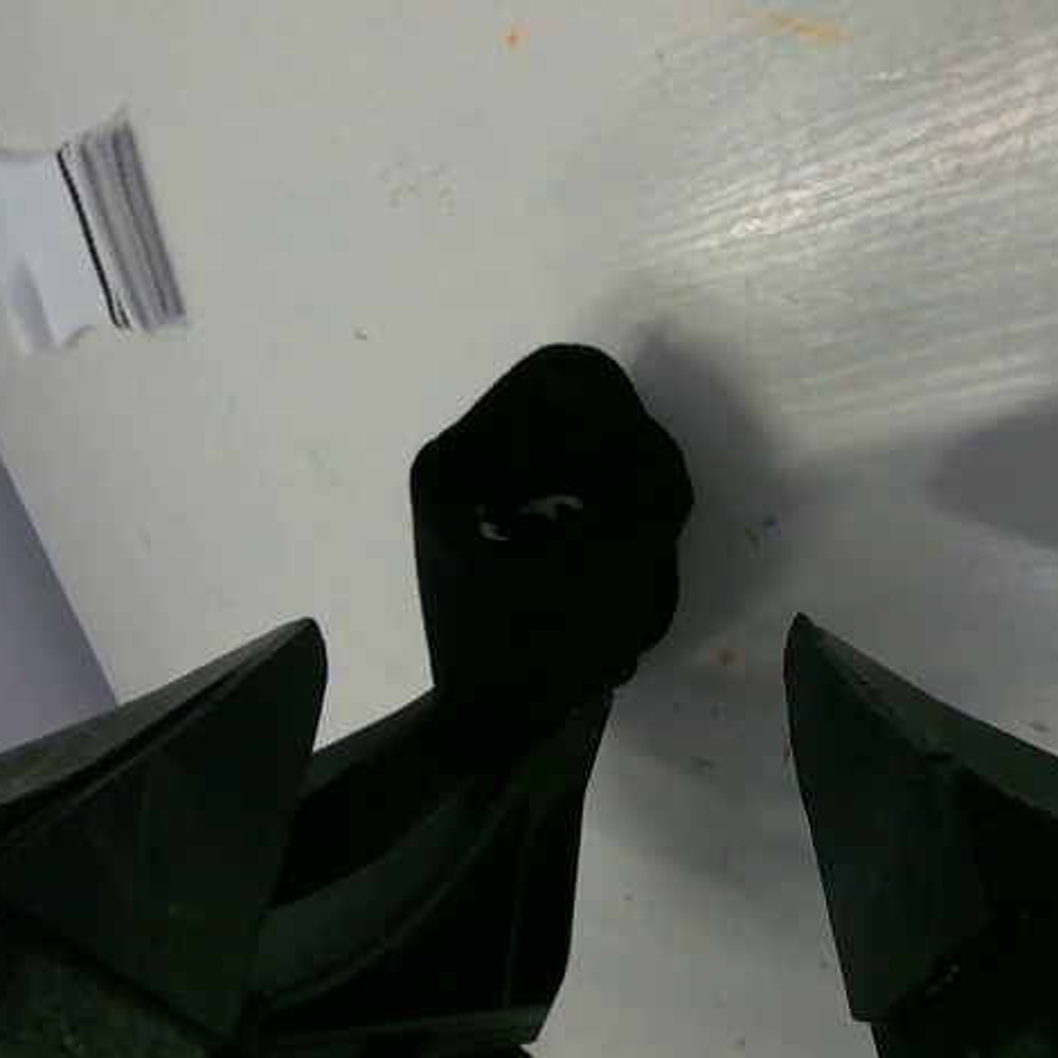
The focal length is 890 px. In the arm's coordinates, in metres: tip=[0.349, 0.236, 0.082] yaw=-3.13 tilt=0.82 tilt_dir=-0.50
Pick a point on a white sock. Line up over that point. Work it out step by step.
White sock: at (57, 226)
Going straight down, the gripper lands at: (778, 508)
Error right in the image ~ -0.355 m
Error up in the image ~ 0.021 m
Image right, in the arm's axes = (cos(yaw), sin(yaw)) = (cos(-3.13), sin(-3.13)) = (-1.000, -0.012)
Image up, in the arm's axes = (-sin(yaw), cos(yaw)) = (0.012, -1.000)
Move = error right * image right + error up * image up = -0.355 * (-1.000, -0.012) + 0.021 * (0.012, -1.000) = (0.355, -0.017) m
Goal = tip + move = (0.349, 0.236) + (0.355, -0.017) = (0.704, 0.219) m
Distance to move = sqrt(0.355**2 + (-0.017)**2) = 0.355 m
Lined up before moving (within 0.02 m)? 0.355 >= 0.02, so no
